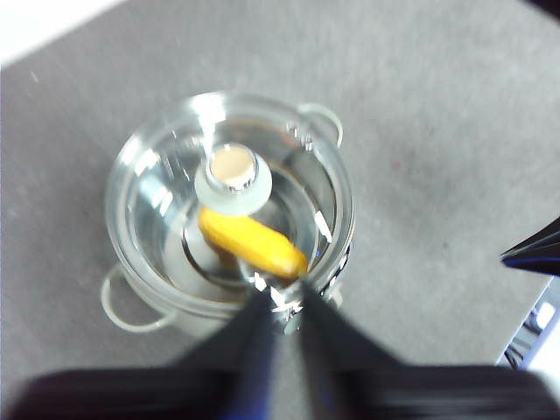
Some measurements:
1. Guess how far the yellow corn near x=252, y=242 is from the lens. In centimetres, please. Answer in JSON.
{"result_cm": 42.5}
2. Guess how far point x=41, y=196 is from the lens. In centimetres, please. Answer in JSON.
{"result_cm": 53.4}
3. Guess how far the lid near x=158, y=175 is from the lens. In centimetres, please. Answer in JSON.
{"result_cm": 42.0}
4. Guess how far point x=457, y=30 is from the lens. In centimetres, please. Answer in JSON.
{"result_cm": 71.8}
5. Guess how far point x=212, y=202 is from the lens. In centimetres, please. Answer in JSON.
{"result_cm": 35.3}
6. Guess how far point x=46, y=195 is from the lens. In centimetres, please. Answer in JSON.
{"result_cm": 53.5}
